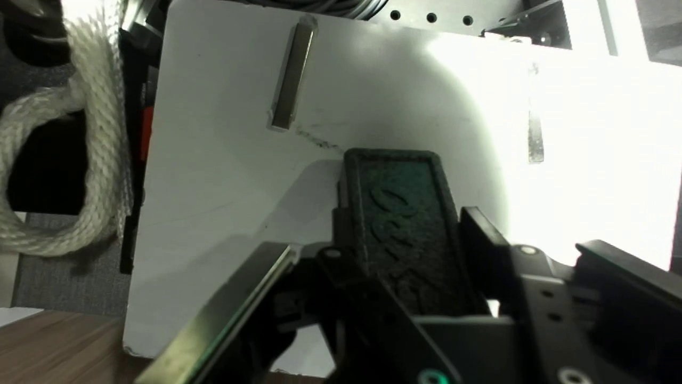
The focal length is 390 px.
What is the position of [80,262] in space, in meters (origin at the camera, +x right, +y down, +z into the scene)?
(-0.782, 0.212, 1.179)

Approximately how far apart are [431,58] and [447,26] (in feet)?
0.20

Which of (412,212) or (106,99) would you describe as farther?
(106,99)

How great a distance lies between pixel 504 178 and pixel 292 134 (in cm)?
12.4

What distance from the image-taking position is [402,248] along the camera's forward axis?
0.15 m

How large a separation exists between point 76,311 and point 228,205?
4.076ft

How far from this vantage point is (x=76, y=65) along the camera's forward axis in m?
0.21

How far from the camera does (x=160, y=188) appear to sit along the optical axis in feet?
0.72

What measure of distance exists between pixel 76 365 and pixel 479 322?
0.96m

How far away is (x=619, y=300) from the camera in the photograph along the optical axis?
0.11 meters

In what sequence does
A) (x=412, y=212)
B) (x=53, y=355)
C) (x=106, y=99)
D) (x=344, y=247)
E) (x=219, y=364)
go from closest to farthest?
(x=219, y=364)
(x=344, y=247)
(x=412, y=212)
(x=106, y=99)
(x=53, y=355)

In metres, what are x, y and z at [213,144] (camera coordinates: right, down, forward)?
(-0.072, -0.027, 0.222)

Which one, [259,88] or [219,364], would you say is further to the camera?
[259,88]

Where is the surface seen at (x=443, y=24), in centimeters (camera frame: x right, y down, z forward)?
(7.0, -11.5, 26.8)

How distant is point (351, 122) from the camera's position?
0.22m

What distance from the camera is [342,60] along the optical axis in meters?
0.22

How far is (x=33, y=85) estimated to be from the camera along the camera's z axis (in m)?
0.27

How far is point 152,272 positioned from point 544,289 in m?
0.20

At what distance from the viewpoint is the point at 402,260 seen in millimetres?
149

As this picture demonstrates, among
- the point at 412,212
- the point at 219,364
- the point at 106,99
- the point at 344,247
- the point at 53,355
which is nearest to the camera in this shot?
the point at 219,364

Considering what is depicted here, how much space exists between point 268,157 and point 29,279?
133.1cm

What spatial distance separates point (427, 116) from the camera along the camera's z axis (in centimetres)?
22.4
